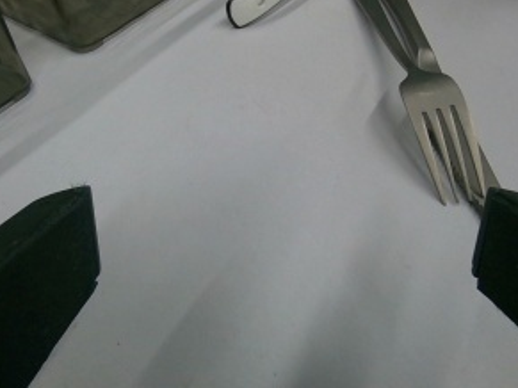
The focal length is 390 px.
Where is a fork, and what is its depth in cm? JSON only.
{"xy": [429, 89], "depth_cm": 16.7}
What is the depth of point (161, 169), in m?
0.17
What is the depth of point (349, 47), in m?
0.23
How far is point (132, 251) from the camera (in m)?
0.14
